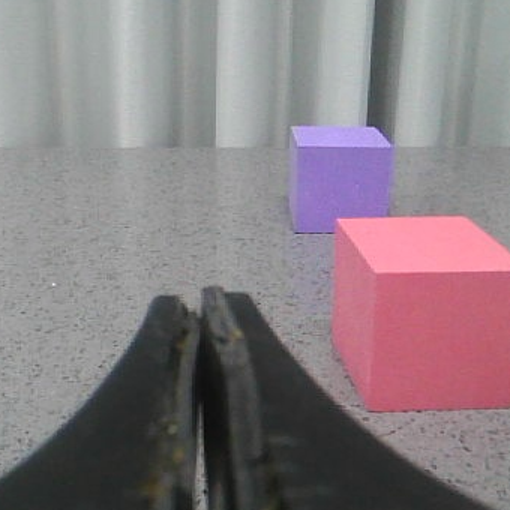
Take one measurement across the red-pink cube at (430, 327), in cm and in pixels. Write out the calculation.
Real size ≈ 8.4 cm
Opposite edges: (430, 216), (430, 408)
Apparent size = 408 − 216 = 192 px
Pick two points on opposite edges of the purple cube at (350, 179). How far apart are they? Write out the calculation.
Real size ≈ 6.5 cm
Opposite edges: (290, 179), (390, 179)
Apparent size = 390 − 290 = 100 px
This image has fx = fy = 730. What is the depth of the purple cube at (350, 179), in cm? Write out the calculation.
Distance from the camera = focal length × real size ÷ apparent size = 730 × 6.5 ÷ 100 = 47.5 cm
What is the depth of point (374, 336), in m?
0.290
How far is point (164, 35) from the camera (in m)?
0.722
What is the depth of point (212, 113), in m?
0.747
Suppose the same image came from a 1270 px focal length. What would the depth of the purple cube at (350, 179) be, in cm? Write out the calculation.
Distance from the camera = focal length × real size ÷ apparent size = 1270 × 6.5 ÷ 100 = 82.5 cm
